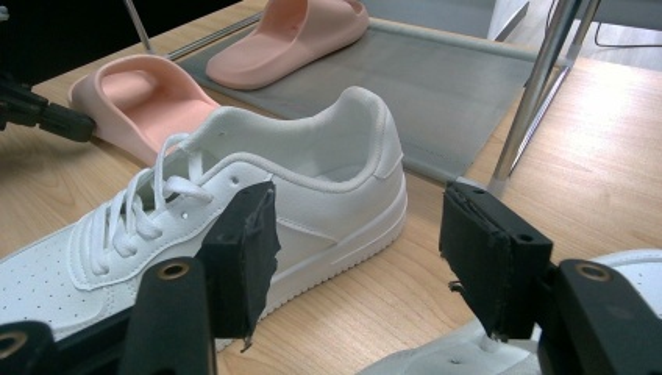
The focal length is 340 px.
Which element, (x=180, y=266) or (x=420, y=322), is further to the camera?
(x=420, y=322)

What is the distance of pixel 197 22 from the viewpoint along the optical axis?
606 mm

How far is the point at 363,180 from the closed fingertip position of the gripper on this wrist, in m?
0.083

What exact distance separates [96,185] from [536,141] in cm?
41.7

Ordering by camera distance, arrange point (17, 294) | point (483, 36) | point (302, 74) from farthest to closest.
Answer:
point (483, 36) > point (302, 74) > point (17, 294)

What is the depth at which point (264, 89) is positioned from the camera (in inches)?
16.19

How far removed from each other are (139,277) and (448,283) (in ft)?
0.599

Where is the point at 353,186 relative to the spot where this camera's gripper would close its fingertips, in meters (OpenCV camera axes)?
(0.004, -0.007, 0.079)

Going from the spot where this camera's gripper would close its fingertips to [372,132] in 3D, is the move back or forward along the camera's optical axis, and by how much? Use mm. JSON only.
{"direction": "forward", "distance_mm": 87}

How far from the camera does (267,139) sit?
0.734 feet

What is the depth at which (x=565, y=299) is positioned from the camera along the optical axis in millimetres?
62

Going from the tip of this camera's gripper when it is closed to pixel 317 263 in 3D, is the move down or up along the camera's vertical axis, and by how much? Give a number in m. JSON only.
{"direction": "down", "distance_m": 0.041}

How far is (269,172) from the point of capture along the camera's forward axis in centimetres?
16.9

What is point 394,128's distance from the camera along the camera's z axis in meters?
0.203

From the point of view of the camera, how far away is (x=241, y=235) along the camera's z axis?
0.075 metres

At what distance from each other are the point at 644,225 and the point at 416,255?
167mm

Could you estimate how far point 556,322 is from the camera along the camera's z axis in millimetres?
65

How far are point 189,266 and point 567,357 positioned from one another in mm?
75

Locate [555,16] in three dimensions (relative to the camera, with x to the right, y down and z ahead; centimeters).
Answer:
(11.6, -8.8, 17.4)

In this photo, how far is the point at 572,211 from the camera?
25.7cm

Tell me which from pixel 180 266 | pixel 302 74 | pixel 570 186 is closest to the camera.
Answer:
pixel 180 266

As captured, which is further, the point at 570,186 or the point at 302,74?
the point at 302,74

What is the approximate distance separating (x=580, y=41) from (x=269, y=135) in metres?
0.392

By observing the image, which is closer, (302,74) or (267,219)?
(267,219)

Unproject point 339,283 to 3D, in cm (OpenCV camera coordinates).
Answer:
(0.6, 6.5, 23.0)

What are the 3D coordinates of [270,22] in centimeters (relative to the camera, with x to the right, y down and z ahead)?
(-8.1, -22.5, 46.3)

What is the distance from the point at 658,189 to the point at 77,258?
15.85 inches
